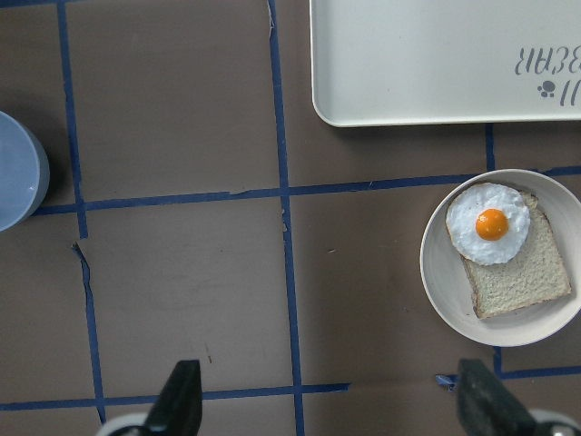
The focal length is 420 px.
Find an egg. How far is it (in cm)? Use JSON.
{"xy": [487, 217], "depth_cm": 45.4}
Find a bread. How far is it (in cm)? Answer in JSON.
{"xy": [533, 277], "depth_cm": 47.2}
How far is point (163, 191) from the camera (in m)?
0.490
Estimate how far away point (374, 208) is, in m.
0.489
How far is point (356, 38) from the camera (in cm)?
47.6
